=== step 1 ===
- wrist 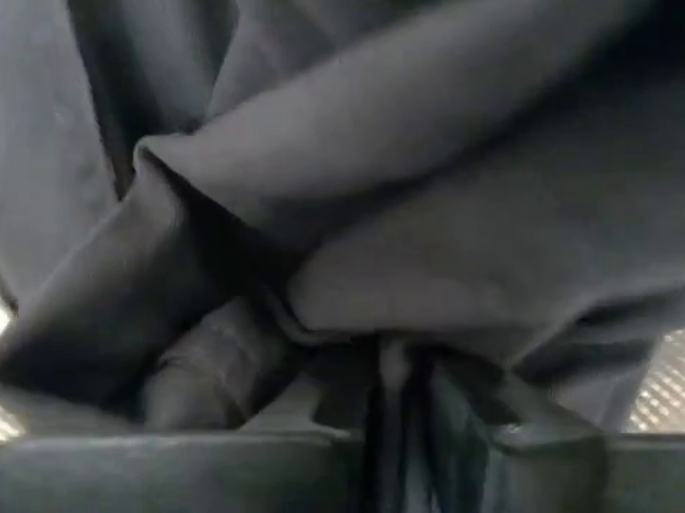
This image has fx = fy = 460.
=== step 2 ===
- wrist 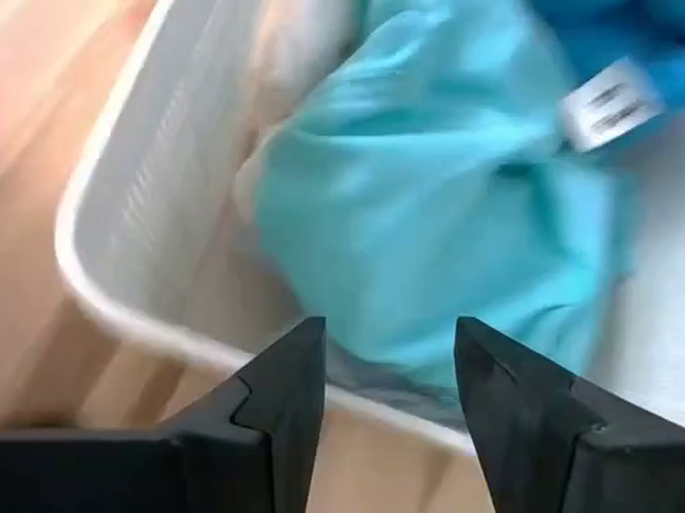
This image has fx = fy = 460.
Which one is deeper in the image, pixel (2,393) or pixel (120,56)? Pixel (120,56).
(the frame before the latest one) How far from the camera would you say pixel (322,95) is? 3.0 inches.
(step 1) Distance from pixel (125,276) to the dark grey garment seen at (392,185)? 2.1 inches.
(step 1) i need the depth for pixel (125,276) 3.5 inches.
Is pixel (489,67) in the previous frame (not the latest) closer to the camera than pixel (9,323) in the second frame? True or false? True.
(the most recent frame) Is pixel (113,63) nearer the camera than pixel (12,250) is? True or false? False.
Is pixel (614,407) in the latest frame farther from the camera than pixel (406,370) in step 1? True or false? False.
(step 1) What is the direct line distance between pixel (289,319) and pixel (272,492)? 2.4 inches.
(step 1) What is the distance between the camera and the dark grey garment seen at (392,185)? 3.2 inches.
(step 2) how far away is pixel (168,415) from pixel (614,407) 11.4 inches.
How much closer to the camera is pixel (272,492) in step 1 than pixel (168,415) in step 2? 10.3 inches.
